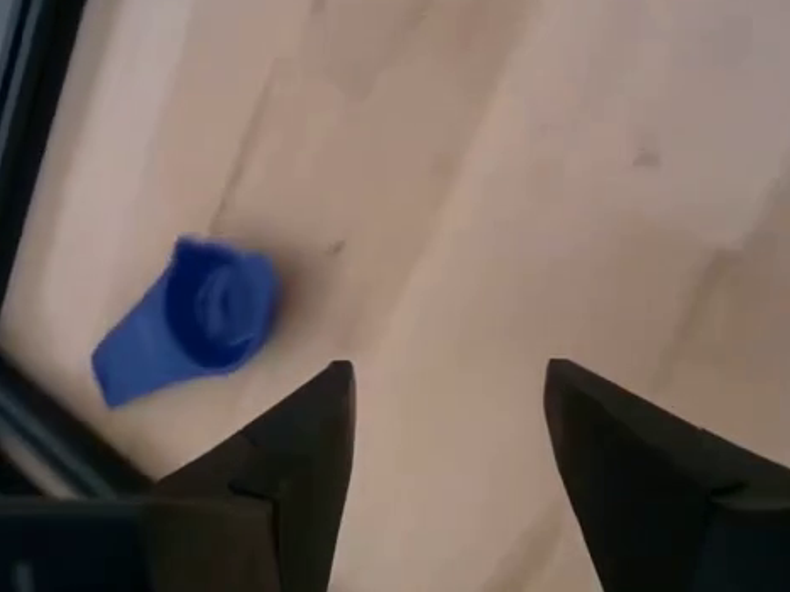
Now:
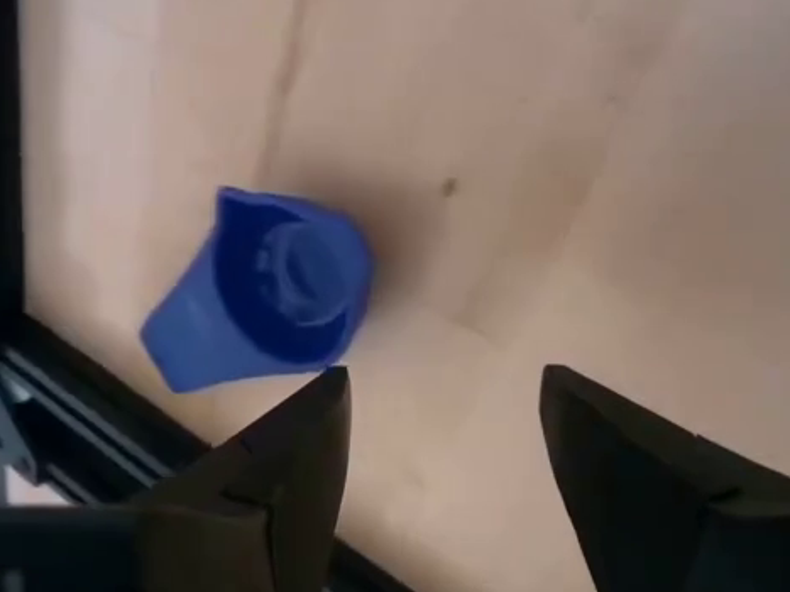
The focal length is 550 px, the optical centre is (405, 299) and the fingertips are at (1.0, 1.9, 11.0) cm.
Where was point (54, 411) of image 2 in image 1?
[0, 428]
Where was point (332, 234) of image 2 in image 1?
[256, 270]
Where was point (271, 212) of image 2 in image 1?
[215, 259]
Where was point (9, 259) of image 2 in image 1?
out of view
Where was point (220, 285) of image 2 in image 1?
[167, 309]
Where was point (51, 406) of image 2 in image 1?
out of view
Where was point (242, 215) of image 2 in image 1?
[192, 259]
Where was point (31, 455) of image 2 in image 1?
out of view
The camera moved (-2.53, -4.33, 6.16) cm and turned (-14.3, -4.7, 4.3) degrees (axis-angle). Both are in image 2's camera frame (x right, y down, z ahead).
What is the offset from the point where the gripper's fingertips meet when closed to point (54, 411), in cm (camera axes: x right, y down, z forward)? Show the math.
Same point in image 1: (0, 428)
Lens distortion: small
With the camera's turn undone = (0, 428) rotated by (14.3, 4.7, -4.3) degrees = (82, 311)
Parallax in y = 311 - 411 = -100 px
Pixels from centre = 311 - 299 = 12 px
Depth = (focal length * move down - pixels from centre * move ahead) / parallax = (550 * (-4.33) - 12 * 6.16) / (-100) = (-2381.5 - 73.92) / (-100) = -2455.42 / (-100) = 24.6 cm
Right of the camera ≈ -15.9 cm
Down from the camera ≈ 5.1 cm
Offset = (right, down, depth) - fingertips = (-15.9, 5.1, 24.6) - (1.0, 1.9, 11.0) = (-16.9, 3.2, 13.6) cm
Between the fingers? no
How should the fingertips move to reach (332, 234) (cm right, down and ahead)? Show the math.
Same point in image 1: (256, 270)
Lens distortion: small
With the camera's turn undone = (256, 270) rotated by (14.3, 4.7, -4.3) degrees = (291, 140)
Parallax in y = 140 - 234 = -94 px
Pixels from centre = 140 - 299 = -159 px
Depth = (focal length * move down - pixels from centre * move ahead) / parallax = (550 * (-4.33) - (-159) * 6.16) / (-94) = (-2381.5 - (-979.44)) / (-94) = -1402.06 / (-94) = 14.9 cm
Right of the camera = (x - centre x) * depth / focal length = (332 - 405) * 14.9 / 550 = -2.0 cm
Down from the camera = (y - centre y) * depth / focal length = (234 - 299) * 14.9 / 550 = -1.8 cm
Offset = (right, down, depth) - fingertips = (-2.0, -1.8, 14.9) - (1.0, 1.9, 11.0) = (-3.0, -3.7, 3.9) cm
Between the fingers? no
